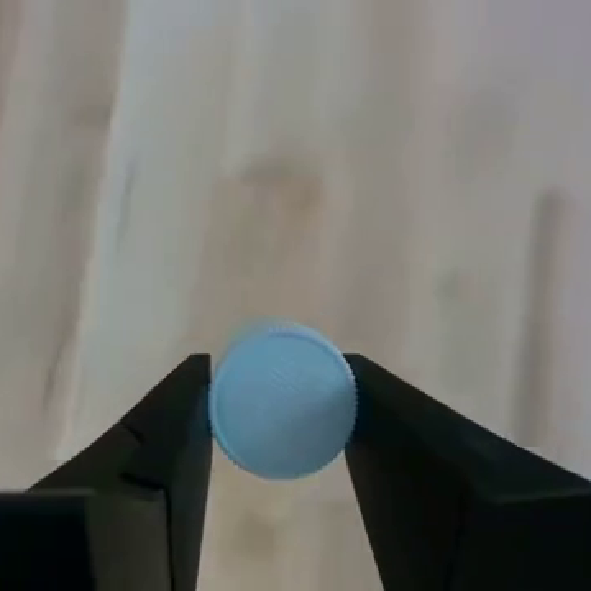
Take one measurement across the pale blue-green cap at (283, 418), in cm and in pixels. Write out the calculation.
Actual size ≈ 2.7 cm
Edges: (283, 320), (283, 480)
Size in pixels = 480 − 320 = 160 px
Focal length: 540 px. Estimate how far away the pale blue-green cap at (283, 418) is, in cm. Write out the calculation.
Distance = focal length × actual size / size in pixels = 540 × 2.7 / 160 = 9.1 cm
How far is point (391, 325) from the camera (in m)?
0.213
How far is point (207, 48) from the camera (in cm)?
22.1
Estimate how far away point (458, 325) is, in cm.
21.4
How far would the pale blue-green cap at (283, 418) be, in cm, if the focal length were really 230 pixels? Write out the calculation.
Distance = focal length × actual size / size in pixels = 230 × 2.7 / 160 = 3.9 cm
